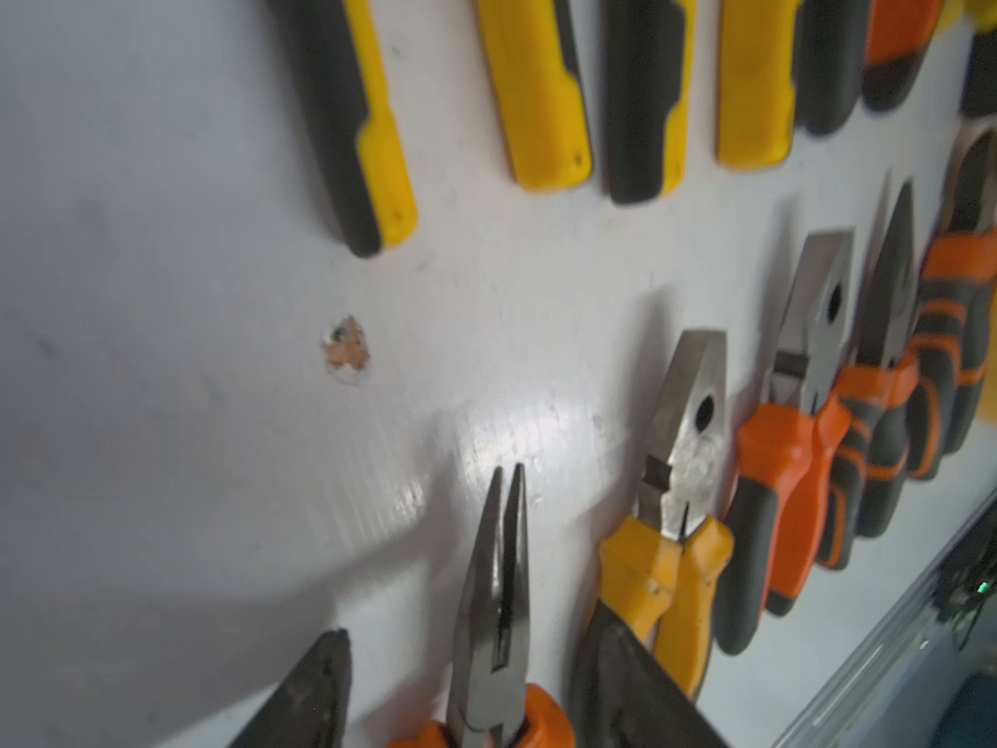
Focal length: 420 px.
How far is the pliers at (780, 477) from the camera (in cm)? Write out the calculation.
Physical size ≈ 16.4 cm
Opposite edges: (737, 653), (842, 231)
Size in the image = √((842 − 737)² + (653 − 231)²) = 435 px
Depth = focal length × physical size / size in the image = 420 × 16.4 / 435 = 15.8 cm
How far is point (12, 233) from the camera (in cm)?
6.1
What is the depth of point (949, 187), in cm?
19.6
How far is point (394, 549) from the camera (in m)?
0.104
